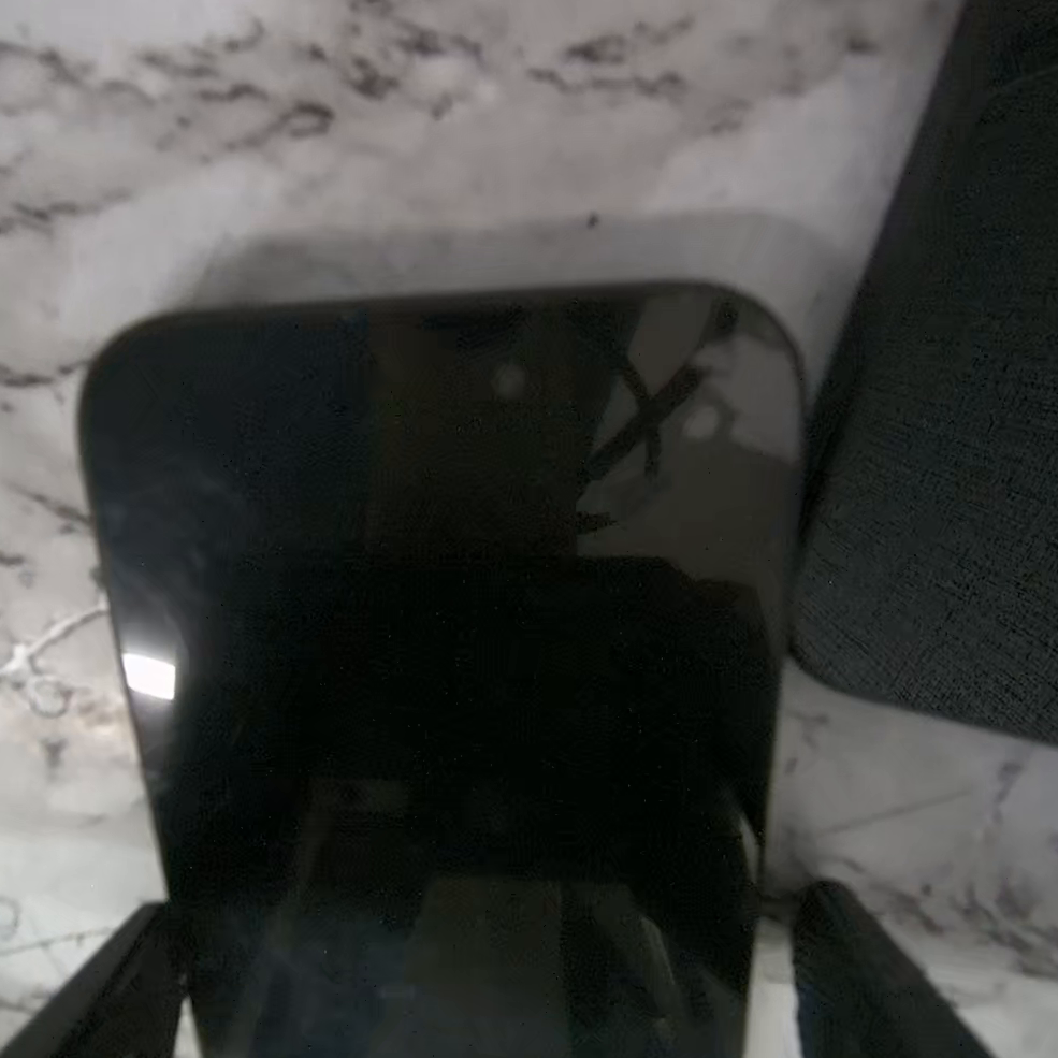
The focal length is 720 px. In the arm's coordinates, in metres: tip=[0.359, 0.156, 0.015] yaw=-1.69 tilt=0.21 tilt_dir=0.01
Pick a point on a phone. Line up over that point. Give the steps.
Phone: at (447, 588)
Going straight down, the gripper lands at: (435, 948)
Gap right in the image ~ 0.001 m
Gap up in the image ~ 0.049 m
Image right, in the arm's axes = (cos(yaw), sin(yaw)) = (cos(-1.69), sin(-1.69)) = (-0.119, -0.993)
Image up, in the arm's axes = (-sin(yaw), cos(yaw)) = (0.993, -0.119)
Move = gap right * image right + gap up * image up = 0.001 * (-0.119, -0.993) + 0.049 * (0.993, -0.119) = (0.049, -0.007) m
Target = tip + move = (0.359, 0.156) + (0.049, -0.007) = (0.408, 0.149) m
Distance to move = sqrt(0.049**2 + (-0.007)**2) = 0.049 m
Lined up to begin with (within 0.02 m)? 0.049 >= 0.02, so no
